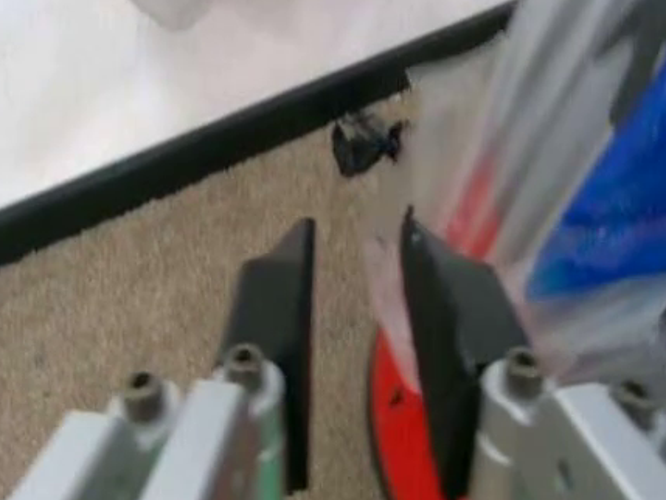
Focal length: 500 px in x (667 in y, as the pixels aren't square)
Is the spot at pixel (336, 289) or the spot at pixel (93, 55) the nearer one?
the spot at pixel (93, 55)
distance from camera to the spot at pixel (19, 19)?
35.0 centimeters
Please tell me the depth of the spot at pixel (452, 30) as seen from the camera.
58.2 centimeters
